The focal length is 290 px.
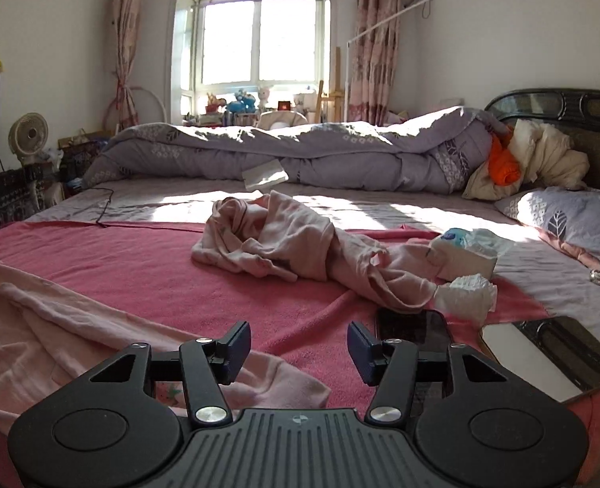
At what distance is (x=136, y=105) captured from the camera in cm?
223.4

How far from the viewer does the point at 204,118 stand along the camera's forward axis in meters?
2.767

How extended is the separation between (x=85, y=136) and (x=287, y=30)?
227.9cm

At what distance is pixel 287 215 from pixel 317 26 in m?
3.090

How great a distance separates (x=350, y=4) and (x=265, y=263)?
270.6 cm

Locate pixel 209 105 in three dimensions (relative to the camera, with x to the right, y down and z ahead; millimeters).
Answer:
(-966, -1483, 2826)

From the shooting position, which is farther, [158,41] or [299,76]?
[299,76]

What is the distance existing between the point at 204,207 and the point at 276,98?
8.602ft

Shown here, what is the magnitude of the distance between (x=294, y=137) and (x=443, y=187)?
56.8 cm

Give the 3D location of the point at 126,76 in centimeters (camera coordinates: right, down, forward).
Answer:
(-158.0, -154.9, 204.9)

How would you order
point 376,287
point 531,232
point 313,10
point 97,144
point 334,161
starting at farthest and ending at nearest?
point 313,10 > point 97,144 > point 334,161 > point 531,232 > point 376,287

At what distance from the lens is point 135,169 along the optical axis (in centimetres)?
108.2

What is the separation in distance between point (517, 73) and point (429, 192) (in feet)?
2.937

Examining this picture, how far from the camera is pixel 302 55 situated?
8.907 feet

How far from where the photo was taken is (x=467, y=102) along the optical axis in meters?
1.520

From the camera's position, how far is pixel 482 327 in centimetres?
25.9

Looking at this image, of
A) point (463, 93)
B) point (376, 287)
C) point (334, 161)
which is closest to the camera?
point (376, 287)

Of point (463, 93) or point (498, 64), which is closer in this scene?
point (498, 64)

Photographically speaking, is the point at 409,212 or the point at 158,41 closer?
the point at 409,212

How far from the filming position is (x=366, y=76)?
202.0 cm

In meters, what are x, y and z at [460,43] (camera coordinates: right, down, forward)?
(1.064, -1.355, 1.435)

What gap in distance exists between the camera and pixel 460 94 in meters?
1.579

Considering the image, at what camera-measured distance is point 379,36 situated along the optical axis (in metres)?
1.885
